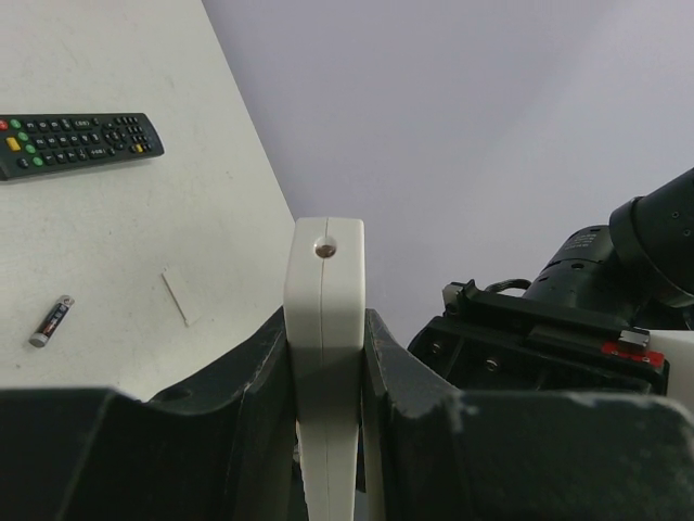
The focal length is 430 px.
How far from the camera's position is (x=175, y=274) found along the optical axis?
0.45 meters

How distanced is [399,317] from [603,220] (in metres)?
0.40

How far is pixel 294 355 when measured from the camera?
10.2 cm

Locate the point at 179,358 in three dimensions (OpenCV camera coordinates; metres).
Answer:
(-0.160, 0.090, 0.412)

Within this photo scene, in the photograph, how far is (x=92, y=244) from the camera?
36.2cm

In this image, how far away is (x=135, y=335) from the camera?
1.216 ft

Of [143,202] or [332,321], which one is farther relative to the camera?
[143,202]

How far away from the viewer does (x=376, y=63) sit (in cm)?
74.9

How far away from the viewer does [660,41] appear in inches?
25.67

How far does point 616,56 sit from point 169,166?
0.69 metres

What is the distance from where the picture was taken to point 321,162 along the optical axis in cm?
81.1

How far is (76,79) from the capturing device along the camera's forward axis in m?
0.41

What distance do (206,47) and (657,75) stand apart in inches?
28.87

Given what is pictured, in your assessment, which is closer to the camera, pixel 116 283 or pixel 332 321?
pixel 332 321

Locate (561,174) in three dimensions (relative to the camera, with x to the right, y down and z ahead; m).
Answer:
(0.371, -0.156, 0.725)

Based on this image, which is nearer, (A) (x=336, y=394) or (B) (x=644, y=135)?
(A) (x=336, y=394)

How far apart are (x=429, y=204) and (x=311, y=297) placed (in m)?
0.72
